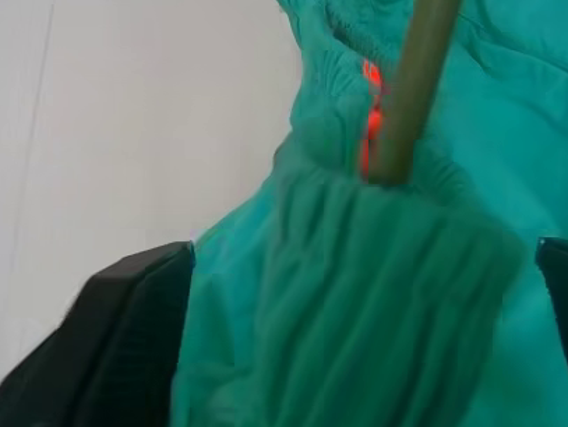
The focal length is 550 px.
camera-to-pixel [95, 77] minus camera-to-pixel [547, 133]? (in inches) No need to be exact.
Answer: by 5 inches
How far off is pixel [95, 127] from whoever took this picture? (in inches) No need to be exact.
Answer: About 11 inches from the camera.
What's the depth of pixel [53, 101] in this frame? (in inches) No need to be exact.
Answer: The depth is 12 inches.
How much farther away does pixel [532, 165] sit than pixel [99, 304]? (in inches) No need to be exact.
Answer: Just about 4 inches.
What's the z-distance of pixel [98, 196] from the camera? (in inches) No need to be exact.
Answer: Estimated at 11 inches.
